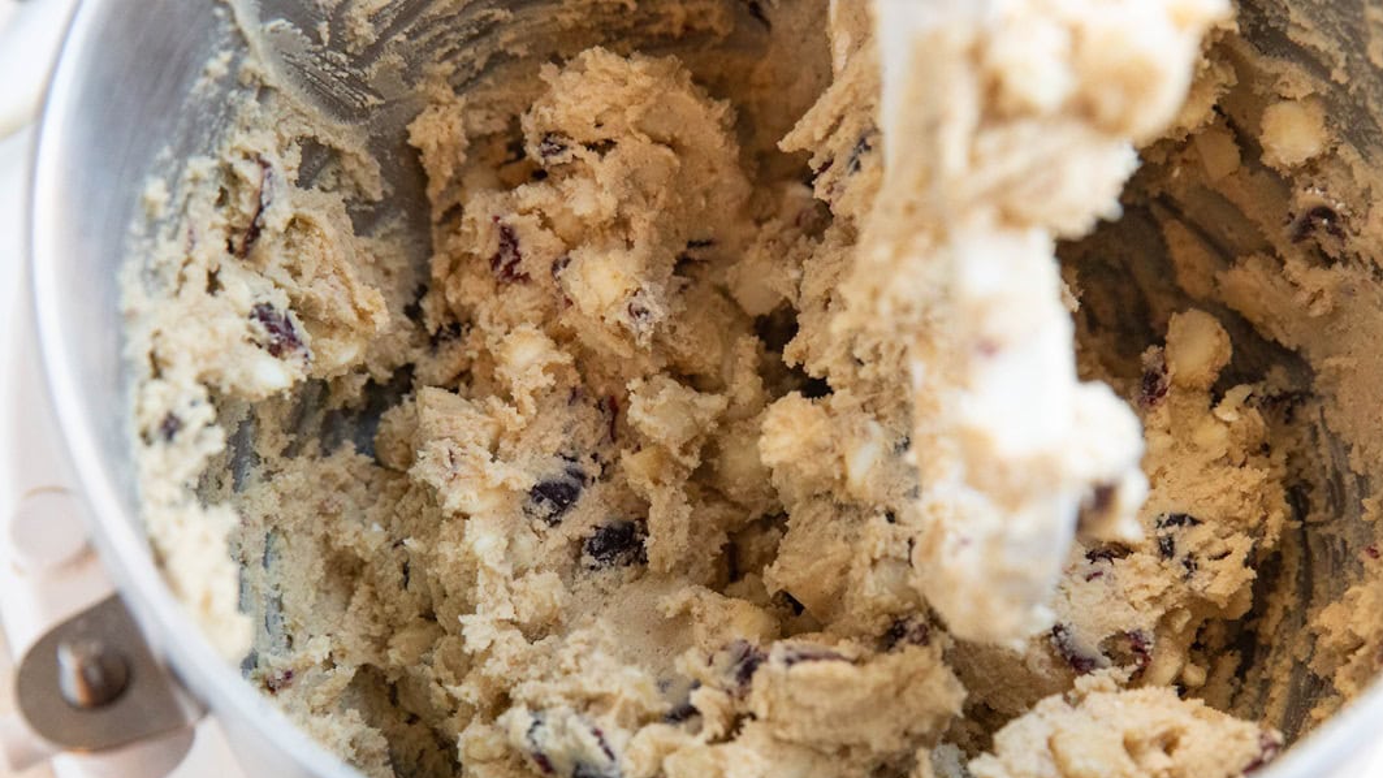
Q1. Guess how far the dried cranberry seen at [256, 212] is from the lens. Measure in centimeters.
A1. approx. 28.9 cm

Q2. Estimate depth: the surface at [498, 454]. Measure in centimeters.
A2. approx. 30.8 cm

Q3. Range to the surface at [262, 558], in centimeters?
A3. approx. 29.4 cm

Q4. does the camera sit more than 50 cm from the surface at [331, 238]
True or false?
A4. false

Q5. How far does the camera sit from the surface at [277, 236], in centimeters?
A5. approx. 29.4 cm

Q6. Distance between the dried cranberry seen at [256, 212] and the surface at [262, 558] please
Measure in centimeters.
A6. approx. 4.8 cm

